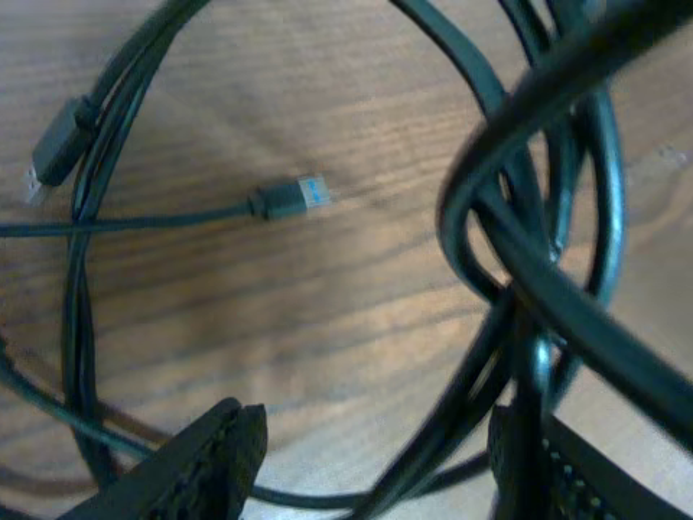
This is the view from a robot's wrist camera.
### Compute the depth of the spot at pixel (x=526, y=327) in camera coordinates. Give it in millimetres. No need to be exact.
76

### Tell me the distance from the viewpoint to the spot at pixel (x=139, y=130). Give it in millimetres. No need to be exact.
194

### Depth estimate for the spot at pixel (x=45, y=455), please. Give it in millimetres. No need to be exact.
157

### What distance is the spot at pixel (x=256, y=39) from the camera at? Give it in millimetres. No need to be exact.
222

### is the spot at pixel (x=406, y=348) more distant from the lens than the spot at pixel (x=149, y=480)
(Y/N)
Y

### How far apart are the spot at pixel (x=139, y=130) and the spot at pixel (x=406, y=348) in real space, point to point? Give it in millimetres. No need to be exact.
143

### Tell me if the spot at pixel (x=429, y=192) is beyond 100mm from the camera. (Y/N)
Y

